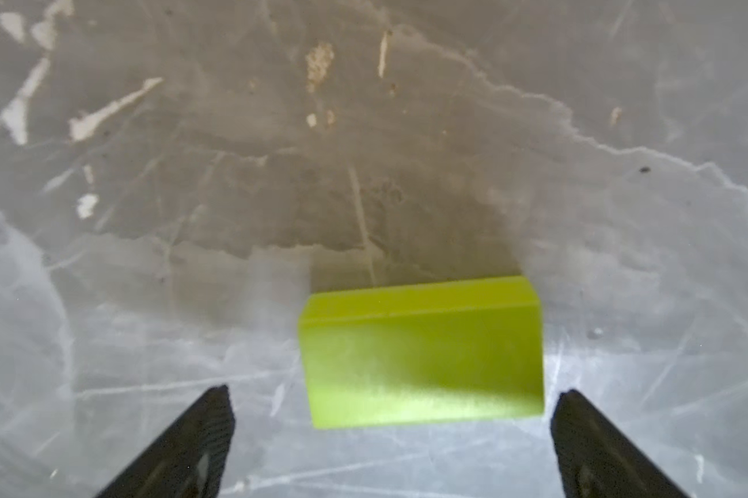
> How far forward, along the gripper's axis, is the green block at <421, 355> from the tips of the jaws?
About 0.3 in along the axis.
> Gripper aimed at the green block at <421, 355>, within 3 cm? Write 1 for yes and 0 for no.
1
